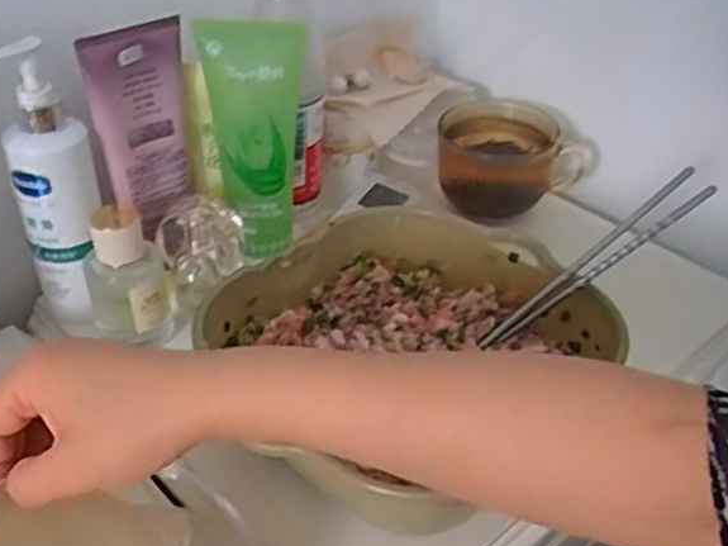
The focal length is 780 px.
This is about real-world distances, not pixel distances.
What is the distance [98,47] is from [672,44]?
47.2 cm

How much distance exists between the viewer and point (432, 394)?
298 millimetres

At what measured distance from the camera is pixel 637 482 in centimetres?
28.2

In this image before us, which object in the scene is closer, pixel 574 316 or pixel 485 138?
pixel 574 316

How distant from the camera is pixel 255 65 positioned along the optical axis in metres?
0.533

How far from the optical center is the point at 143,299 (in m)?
0.520

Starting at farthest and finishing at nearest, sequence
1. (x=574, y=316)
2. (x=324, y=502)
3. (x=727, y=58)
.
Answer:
(x=727, y=58)
(x=574, y=316)
(x=324, y=502)

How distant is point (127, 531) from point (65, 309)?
0.251m

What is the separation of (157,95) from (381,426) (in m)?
0.328

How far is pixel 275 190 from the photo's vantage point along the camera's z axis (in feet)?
1.902

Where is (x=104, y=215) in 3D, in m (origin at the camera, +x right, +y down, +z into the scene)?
(-0.185, -0.040, 0.556)

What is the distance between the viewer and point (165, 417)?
31.6 cm

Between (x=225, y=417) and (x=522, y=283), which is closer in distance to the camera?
(x=225, y=417)

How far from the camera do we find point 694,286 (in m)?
0.641

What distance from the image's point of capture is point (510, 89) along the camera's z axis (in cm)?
89.6

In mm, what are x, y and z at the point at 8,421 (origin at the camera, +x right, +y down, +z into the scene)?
(-152, 64, 331)

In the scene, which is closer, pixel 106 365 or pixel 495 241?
pixel 106 365

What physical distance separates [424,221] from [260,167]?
12.5 centimetres

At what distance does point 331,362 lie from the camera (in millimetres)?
315

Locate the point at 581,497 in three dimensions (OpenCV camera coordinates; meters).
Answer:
(0.083, 0.085, 0.293)

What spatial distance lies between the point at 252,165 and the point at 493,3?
1.276 ft

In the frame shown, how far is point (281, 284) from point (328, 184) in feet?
0.637

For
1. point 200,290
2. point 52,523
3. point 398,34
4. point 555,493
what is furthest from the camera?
point 398,34
